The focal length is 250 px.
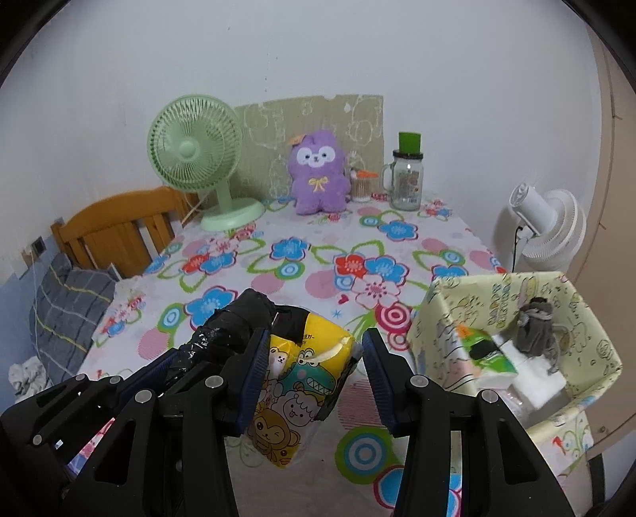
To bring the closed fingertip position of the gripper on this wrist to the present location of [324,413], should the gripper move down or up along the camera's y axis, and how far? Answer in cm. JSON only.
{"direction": "down", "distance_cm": 2.7}

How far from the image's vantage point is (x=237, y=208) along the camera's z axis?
0.593 metres

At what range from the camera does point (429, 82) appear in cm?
45.6

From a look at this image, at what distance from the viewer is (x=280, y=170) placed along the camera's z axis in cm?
63.9

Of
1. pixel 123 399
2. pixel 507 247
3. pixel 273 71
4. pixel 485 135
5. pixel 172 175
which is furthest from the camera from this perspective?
pixel 507 247

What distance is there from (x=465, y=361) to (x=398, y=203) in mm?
477

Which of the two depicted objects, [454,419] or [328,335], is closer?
[454,419]

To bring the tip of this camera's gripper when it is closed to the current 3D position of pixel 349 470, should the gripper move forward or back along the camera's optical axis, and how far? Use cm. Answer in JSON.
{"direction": "forward", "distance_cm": 2.8}

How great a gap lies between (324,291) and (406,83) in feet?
1.921

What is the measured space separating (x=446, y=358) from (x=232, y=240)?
0.462 metres

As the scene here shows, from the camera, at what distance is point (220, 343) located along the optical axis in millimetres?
132

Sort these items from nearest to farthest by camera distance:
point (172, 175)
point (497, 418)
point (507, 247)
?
1. point (497, 418)
2. point (172, 175)
3. point (507, 247)

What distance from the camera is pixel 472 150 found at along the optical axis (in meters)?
0.555

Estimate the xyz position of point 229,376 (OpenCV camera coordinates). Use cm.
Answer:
(-3.2, 3.8, 8.0)

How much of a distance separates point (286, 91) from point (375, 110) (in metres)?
0.239

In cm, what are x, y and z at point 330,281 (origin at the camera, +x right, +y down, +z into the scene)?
(2.2, 1.3, 36.2)

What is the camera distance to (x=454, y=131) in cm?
53.2

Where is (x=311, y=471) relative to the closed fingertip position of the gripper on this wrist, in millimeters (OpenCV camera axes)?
(-5, 133, 30)

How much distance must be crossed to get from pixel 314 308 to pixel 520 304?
0.849 feet

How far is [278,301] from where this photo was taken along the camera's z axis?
0.338m

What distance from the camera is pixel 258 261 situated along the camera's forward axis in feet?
1.395

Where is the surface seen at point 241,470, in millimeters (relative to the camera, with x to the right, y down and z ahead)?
(-67, 177, 159)

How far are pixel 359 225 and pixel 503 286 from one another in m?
0.345

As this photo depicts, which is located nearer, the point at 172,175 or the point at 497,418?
the point at 497,418

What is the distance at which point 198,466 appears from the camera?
0.134 feet

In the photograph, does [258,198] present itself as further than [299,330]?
Yes

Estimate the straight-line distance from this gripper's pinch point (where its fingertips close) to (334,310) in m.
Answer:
0.188
